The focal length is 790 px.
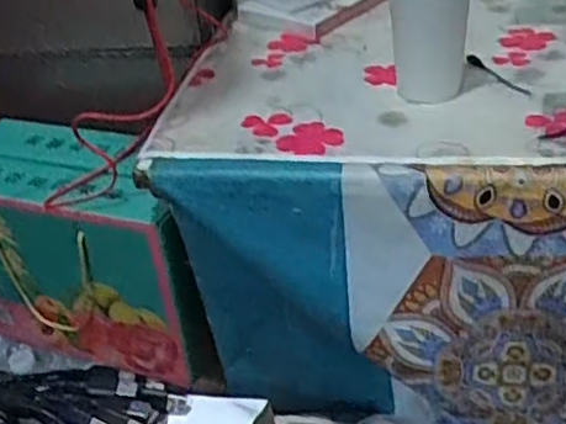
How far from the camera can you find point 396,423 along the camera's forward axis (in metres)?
0.917

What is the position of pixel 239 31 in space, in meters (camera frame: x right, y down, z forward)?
(-0.053, -0.223, 0.979)

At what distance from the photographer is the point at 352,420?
36.74 inches

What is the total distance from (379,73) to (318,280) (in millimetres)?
244

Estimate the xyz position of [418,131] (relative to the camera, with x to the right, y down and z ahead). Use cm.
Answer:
(12.8, -7.6, 75.2)

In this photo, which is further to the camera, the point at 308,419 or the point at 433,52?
the point at 308,419

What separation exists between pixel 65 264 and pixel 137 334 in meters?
0.116

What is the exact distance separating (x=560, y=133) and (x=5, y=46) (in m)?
0.682

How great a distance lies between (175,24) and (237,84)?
0.107 m

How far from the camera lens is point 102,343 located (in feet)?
3.093

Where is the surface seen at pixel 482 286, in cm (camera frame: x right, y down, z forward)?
(18.9, 7.1, 75.6)

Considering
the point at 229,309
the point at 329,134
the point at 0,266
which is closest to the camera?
the point at 329,134

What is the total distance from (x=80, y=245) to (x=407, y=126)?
0.372 meters

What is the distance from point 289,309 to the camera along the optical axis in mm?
826

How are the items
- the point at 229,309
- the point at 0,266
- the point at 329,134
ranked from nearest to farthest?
the point at 329,134, the point at 229,309, the point at 0,266

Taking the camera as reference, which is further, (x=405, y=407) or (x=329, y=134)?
(x=405, y=407)

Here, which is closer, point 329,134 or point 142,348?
point 329,134

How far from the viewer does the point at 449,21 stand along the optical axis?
793 millimetres

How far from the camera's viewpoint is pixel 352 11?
0.955 meters

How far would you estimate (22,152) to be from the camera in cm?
93.3

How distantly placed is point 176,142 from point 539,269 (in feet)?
1.207

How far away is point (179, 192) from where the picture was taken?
2.458 feet

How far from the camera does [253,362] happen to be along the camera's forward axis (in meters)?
0.898
